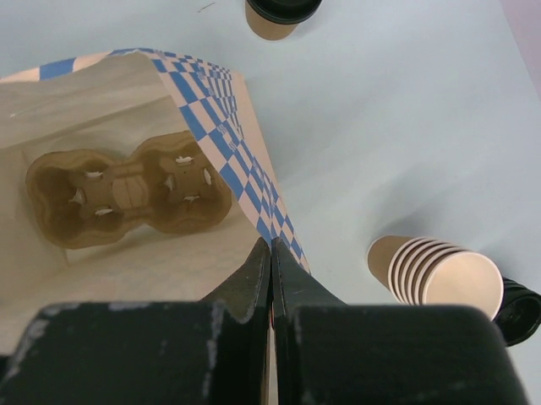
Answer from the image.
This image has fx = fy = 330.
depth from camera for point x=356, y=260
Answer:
Approx. 0.467m
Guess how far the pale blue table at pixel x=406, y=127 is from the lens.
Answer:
Approx. 0.464m
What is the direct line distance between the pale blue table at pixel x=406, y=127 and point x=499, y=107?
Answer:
Approx. 0.154m
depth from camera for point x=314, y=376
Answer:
Approx. 0.030m
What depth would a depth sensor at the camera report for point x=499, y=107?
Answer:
Approx. 0.486m
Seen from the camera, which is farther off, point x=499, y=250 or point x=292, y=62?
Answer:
Point x=499, y=250
